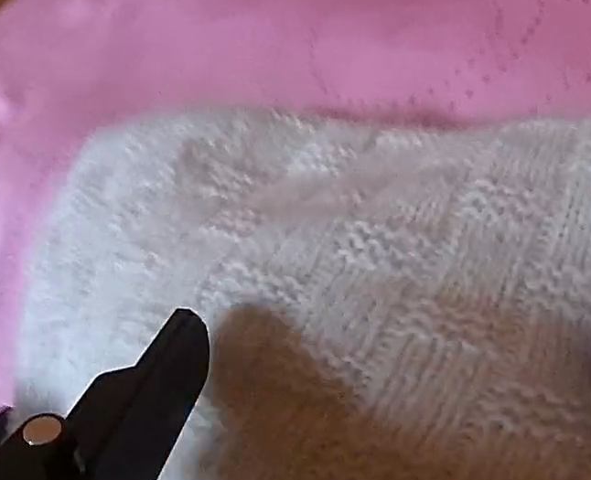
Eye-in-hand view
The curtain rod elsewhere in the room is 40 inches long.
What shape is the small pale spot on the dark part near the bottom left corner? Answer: Round
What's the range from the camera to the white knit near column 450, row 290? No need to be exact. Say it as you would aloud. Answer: thirteen centimetres
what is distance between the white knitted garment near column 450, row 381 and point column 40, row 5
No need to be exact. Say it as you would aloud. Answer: fifty-five centimetres
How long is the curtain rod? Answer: The curtain rod is 40 inches long.
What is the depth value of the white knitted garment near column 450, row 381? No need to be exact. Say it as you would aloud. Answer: twelve centimetres
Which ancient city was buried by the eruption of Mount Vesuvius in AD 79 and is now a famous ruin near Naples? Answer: Pompeii
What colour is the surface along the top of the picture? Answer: The surface along the top is pink.
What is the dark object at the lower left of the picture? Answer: A gripper finger
